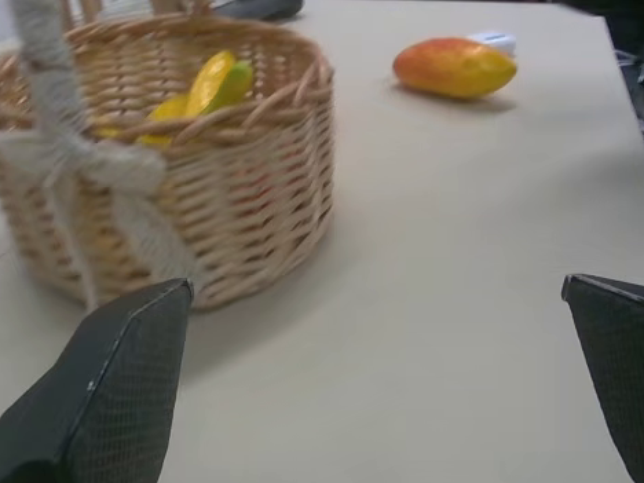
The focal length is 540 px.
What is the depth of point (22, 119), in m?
0.220
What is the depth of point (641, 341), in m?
0.078
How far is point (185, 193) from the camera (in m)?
0.233
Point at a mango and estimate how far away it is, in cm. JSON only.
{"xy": [460, 68], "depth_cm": 47.7}
